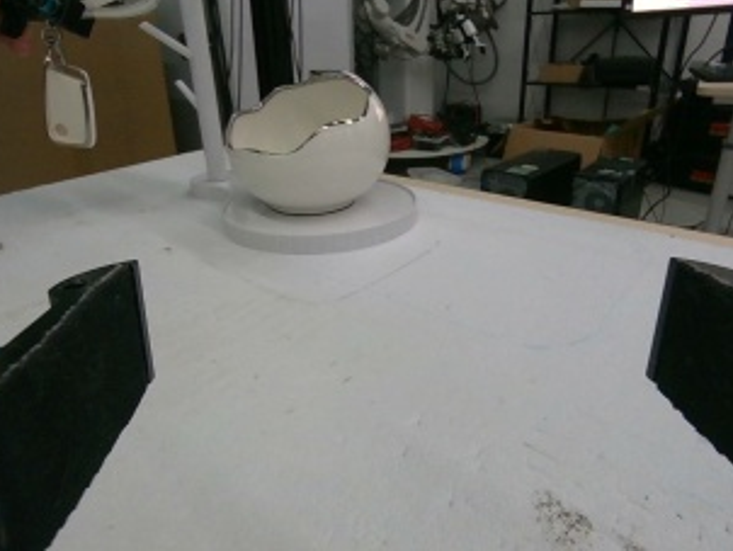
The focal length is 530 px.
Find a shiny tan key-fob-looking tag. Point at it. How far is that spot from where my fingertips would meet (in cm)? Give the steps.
Where the fingertips would meet: at (383, 289), depth ≈ 11.2 cm
Shiny tan key-fob-looking tag: at (69, 88), depth ≈ 42.7 cm
Forward = object depth - fingertip depth = 42.7 - 11.2 = 31.5 cm
Right of the fingertips ≈ -23.1 cm
Down from the fingertips ≈ -14.5 cm
Distance = √(forward² + right² + down²) = √(31.5² + (-23.1)² + (-14.5)²) = 41.7 cm
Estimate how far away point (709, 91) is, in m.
1.133
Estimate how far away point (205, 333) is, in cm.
29.3
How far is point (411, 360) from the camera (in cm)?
26.1
